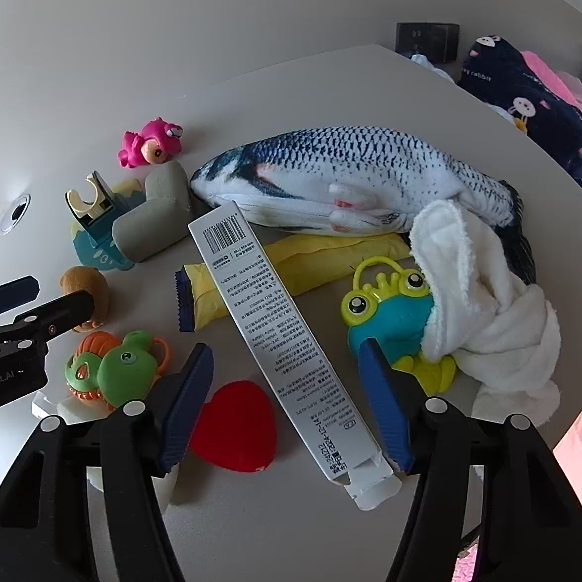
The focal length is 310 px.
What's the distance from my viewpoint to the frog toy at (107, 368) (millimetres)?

140

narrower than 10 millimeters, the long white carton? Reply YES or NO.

NO

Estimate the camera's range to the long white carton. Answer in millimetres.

125

